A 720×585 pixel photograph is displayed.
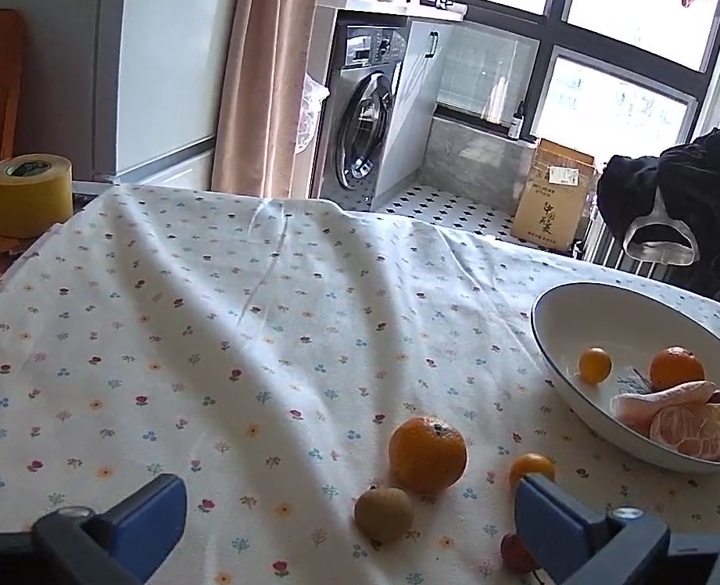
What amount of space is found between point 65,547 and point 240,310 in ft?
1.04

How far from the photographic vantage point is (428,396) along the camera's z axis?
0.35 meters

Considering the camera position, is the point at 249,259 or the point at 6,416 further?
the point at 249,259

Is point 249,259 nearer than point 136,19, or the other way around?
point 249,259

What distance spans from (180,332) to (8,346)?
0.364ft

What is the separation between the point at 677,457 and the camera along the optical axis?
0.29 metres

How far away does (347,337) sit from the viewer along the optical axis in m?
0.39

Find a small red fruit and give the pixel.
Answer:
[516, 553]

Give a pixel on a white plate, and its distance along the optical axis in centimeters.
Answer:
[562, 307], 42.1 centimeters

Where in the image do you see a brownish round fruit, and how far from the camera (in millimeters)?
[382, 513], 244 millimeters

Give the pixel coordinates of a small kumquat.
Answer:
[531,468]

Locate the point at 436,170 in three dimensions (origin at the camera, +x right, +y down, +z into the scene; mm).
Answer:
(394, -634, 2946)

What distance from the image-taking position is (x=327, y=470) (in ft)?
0.89

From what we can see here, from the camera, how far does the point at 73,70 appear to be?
2.858 ft

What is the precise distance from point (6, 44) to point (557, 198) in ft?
7.25

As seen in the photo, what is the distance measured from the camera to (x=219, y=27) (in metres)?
1.08

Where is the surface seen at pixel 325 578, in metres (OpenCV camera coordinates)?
(-0.015, 0.121, 0.226)

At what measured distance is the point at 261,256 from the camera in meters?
0.47

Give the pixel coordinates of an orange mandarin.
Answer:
[427, 454]

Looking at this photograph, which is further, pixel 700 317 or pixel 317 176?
pixel 317 176

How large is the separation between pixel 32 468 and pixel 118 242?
0.23 meters

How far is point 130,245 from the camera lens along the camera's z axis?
0.43 metres
